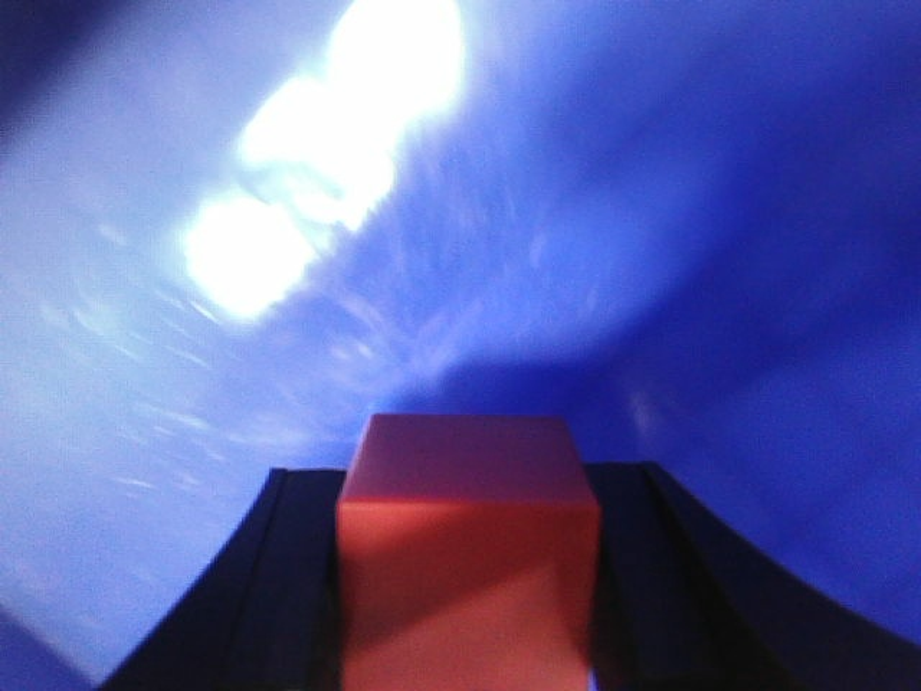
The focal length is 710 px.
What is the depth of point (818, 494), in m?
0.148
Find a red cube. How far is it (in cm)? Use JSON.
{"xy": [468, 517], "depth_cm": 9.0}
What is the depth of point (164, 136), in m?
0.137
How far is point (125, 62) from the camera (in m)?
0.133
